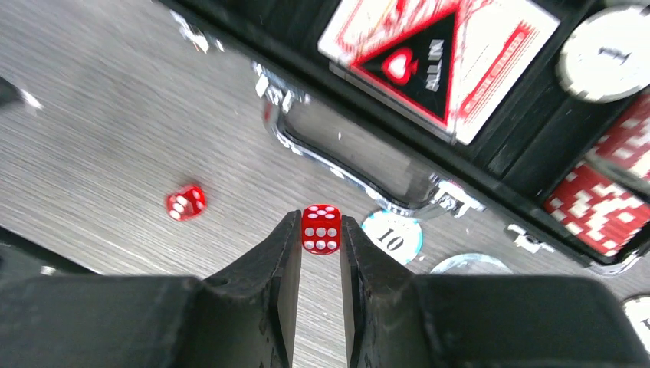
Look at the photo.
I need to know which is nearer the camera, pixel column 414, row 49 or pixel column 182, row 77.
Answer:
It's pixel column 414, row 49.
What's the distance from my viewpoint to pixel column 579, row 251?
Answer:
169 millimetres, roughly.
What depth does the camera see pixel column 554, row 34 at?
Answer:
That's 151 millimetres.
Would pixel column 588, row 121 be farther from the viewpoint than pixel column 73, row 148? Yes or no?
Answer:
No
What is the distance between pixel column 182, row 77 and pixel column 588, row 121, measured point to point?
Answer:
Close to 223 millimetres.
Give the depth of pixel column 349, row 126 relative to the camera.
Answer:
The camera is 197 millimetres from pixel column 349, row 126.
